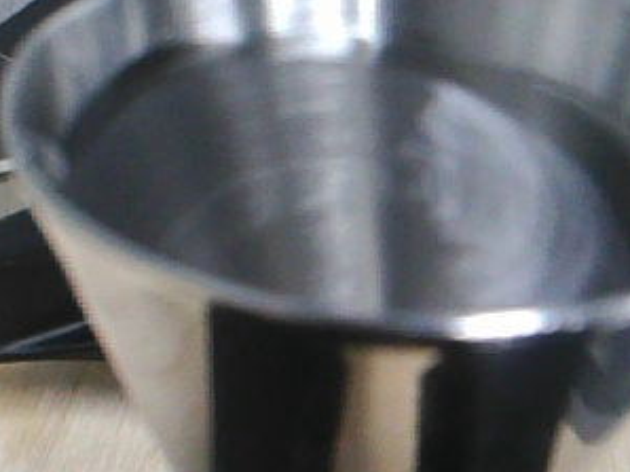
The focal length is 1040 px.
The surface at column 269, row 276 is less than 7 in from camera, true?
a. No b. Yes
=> b
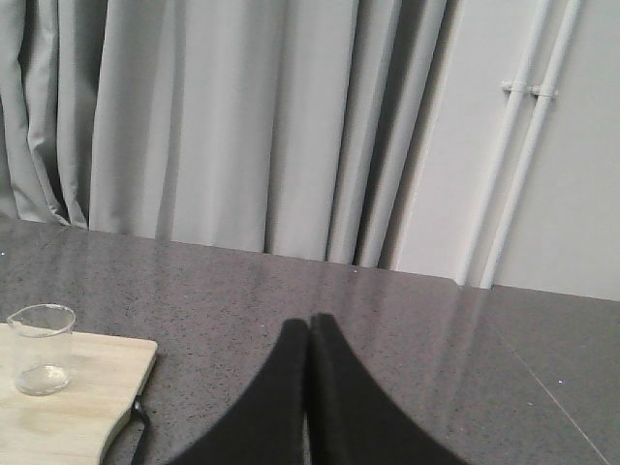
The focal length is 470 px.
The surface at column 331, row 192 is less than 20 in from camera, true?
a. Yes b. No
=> b
